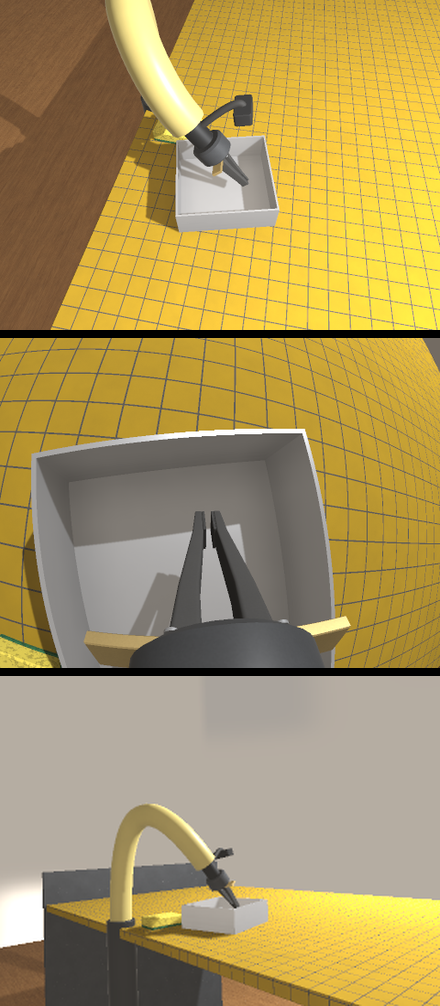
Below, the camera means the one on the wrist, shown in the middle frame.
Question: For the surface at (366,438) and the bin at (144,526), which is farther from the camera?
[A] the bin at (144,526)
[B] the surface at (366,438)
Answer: B

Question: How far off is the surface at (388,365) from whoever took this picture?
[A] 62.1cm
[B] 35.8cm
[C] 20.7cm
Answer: B

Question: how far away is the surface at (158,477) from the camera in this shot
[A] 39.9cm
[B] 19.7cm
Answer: B

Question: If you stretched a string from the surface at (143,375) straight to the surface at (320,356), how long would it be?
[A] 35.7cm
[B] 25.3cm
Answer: B

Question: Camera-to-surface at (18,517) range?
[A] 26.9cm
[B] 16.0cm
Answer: B

